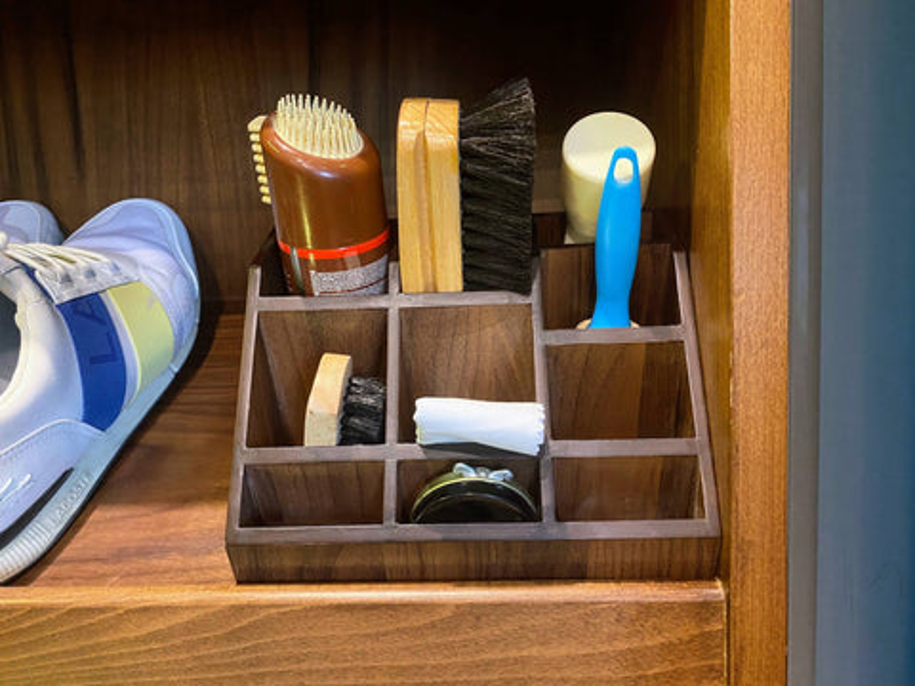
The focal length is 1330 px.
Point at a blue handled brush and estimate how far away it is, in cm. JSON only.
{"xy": [616, 242], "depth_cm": 88.9}
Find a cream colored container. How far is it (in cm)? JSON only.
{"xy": [595, 166], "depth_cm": 90.7}
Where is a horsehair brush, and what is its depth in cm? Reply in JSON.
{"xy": [498, 189], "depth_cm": 87.9}
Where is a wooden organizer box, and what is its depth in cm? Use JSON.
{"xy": [479, 351], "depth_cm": 93.2}
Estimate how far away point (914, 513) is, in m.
0.762
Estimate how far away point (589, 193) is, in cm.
91.6
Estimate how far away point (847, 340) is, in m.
0.764
